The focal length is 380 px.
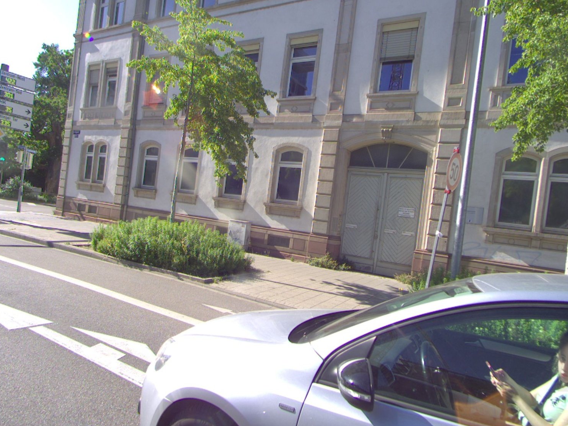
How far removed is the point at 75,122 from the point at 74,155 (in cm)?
166

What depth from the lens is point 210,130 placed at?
9.93 metres

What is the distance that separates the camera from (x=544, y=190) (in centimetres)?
974

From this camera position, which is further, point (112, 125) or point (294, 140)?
point (112, 125)

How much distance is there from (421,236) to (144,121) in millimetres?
12840

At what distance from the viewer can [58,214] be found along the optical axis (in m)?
19.5

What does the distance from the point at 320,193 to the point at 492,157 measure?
5035 millimetres

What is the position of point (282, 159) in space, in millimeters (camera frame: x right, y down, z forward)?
(-62, -1869, 13744)

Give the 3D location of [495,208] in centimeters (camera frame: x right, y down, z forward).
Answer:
(563, -10, 1025)

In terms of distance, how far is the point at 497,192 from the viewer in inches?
404

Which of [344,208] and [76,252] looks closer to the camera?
[76,252]

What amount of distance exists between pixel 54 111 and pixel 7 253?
34066 millimetres

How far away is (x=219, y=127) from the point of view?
9655mm

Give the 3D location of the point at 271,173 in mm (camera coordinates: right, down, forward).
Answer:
(-460, -1367, 13649)

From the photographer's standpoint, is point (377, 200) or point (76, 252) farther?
point (377, 200)

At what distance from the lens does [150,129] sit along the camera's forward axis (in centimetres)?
1686

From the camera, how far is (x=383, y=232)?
1205 centimetres

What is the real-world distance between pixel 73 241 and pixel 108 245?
2.40 metres

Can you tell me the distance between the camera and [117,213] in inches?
678

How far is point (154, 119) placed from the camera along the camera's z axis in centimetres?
1675

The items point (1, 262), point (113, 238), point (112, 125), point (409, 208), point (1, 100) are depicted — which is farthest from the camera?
point (112, 125)

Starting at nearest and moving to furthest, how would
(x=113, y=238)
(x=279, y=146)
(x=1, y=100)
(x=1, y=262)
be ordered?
(x=1, y=262) → (x=113, y=238) → (x=279, y=146) → (x=1, y=100)

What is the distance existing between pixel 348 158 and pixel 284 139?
2.40m
